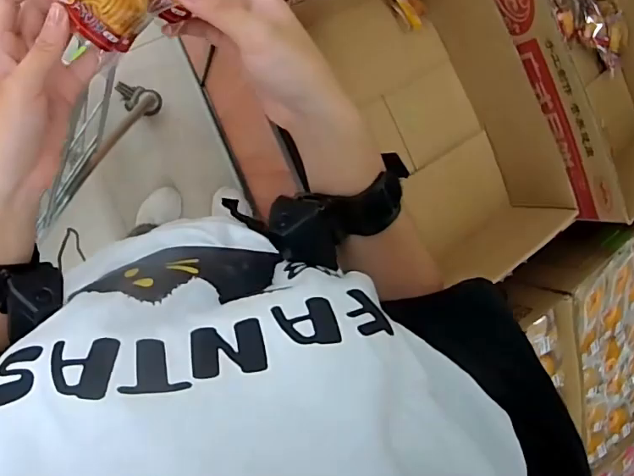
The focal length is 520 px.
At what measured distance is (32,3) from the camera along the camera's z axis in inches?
9.90

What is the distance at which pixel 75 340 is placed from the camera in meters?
0.235

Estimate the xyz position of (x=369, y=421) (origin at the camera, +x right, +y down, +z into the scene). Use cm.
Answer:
(2.7, 7.9, 21.6)

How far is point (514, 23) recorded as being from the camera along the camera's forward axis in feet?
1.889

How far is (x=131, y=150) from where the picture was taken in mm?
1261

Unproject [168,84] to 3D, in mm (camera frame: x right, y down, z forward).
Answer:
(-367, -382, 1214)

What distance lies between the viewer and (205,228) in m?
0.457

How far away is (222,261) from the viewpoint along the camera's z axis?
0.348 meters

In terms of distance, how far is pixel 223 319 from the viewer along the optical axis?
0.265m

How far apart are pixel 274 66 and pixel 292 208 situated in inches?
3.70

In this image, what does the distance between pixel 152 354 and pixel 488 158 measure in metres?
0.638

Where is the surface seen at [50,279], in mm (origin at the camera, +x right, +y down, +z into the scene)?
(-152, 29, 275)

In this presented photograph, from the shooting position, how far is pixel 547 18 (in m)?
0.522

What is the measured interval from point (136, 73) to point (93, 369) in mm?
1133

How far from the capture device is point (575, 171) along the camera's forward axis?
616 millimetres
